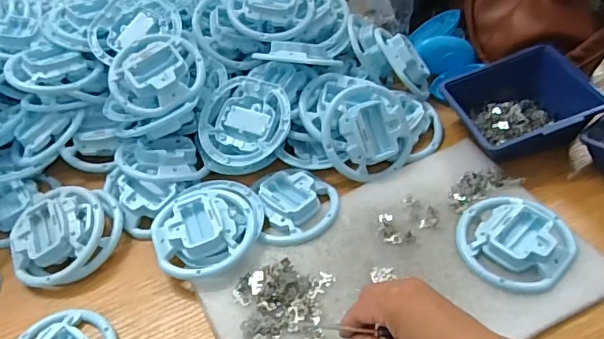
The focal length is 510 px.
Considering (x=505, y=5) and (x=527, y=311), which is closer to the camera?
(x=527, y=311)

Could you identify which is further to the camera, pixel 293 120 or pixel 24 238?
pixel 293 120

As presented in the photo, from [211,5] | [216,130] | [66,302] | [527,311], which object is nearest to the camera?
[527,311]

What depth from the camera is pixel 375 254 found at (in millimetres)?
479

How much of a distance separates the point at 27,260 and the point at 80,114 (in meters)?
0.18

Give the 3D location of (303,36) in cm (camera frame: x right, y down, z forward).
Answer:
(0.1, -16.1, 60.9)

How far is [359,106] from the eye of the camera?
53.2cm

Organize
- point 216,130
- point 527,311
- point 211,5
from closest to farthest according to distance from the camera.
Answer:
point 527,311, point 216,130, point 211,5

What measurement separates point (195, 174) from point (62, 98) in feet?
0.61

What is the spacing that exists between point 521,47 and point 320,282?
37.9cm

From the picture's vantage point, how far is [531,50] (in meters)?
0.59

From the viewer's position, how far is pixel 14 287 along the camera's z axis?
49.0 centimetres

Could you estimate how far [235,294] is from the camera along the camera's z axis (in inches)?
18.18

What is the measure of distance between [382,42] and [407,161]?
0.480 ft

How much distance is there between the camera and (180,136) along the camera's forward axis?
577 millimetres

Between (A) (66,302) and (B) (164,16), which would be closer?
(A) (66,302)

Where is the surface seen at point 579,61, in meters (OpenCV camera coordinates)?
(0.314, -0.123, 0.572)

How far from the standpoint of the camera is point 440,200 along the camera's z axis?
512mm

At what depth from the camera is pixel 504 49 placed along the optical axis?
0.61 m

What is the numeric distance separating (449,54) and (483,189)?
20.0 cm

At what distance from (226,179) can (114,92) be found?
6.07 inches

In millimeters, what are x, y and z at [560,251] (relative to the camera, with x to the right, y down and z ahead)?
(231, 74, 451)

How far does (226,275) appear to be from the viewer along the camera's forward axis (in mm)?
476
